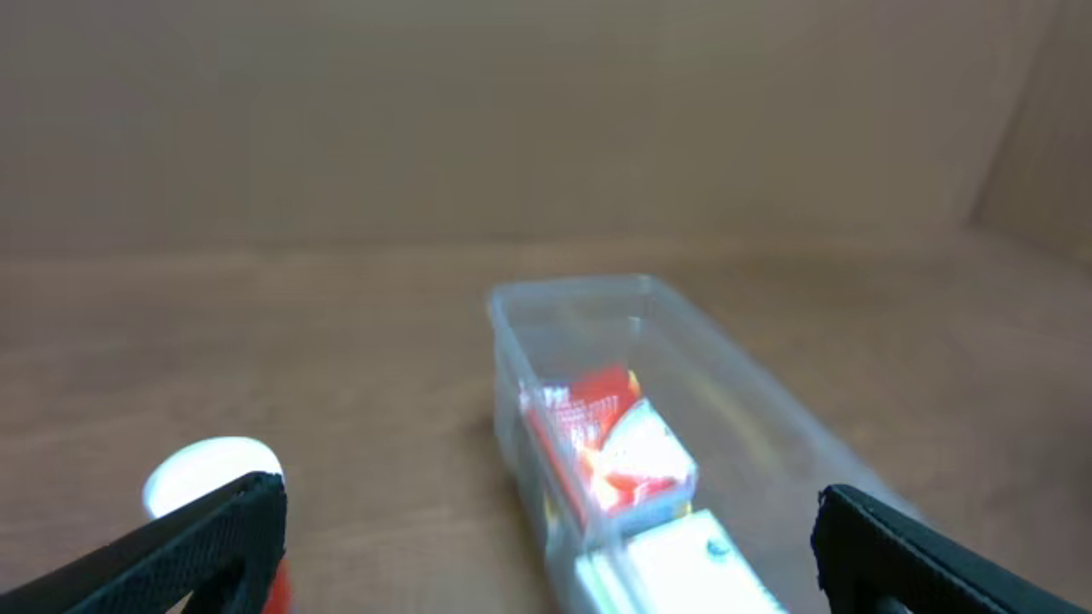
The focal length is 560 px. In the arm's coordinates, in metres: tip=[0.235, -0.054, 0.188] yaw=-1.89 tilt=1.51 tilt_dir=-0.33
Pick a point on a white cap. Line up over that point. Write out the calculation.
White cap: at (217, 459)
Where the gripper would land: below the picture
Error right in the picture ≈ -0.094 m
Error up in the picture ≈ 0.058 m
Picture right, in the arm's axes = (cos(yaw), sin(yaw)) = (cos(-1.89), sin(-1.89)) = (-0.314, -0.949)
Picture up, in the arm's axes = (-sin(yaw), cos(yaw)) = (0.949, -0.314)
Move = error right × picture right + error up × picture up = -0.094 × (-0.314, -0.949) + 0.058 × (0.949, -0.314) = (0.085, 0.071) m
Goal = tip + move = (0.235, -0.054) + (0.085, 0.071) = (0.320, 0.017) m
Distance to move = √(0.085² + 0.071²) = 0.111 m
Lined up before moving (within 0.02 m)? 0.111 ≥ 0.02, so no
